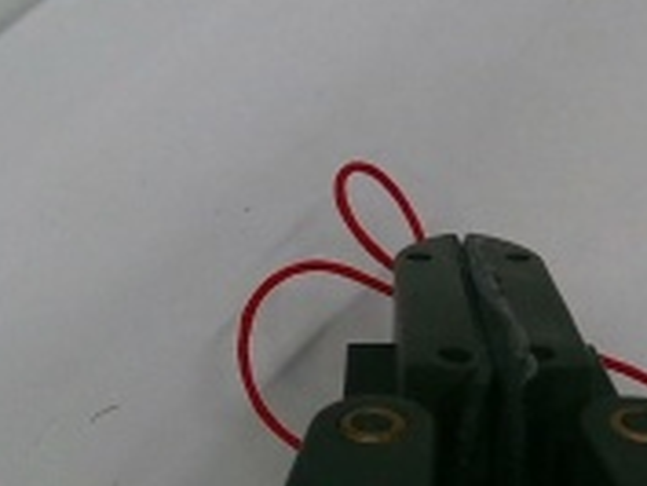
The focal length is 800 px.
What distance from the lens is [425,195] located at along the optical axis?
0.138 metres

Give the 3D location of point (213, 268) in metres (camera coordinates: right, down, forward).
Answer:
(-0.018, 0.004, 0.136)

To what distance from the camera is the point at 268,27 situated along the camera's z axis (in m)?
0.155

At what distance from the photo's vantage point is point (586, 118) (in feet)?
0.462

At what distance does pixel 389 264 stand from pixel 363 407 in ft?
0.191

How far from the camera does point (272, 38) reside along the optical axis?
0.503ft

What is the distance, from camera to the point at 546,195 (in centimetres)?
13.6

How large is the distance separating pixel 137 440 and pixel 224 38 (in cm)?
7.6

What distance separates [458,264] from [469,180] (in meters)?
0.035

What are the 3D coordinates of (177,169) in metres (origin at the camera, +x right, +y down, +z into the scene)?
(-0.025, -0.013, 0.144)

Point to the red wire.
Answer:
(246,319)

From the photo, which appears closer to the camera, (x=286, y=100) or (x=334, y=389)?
(x=334, y=389)

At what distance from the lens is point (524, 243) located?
0.434ft

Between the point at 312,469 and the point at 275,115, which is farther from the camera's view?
the point at 275,115

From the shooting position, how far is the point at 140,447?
12.5 cm

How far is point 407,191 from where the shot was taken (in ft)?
0.453

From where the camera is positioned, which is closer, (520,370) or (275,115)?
(520,370)

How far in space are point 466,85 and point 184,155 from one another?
0.171 feet
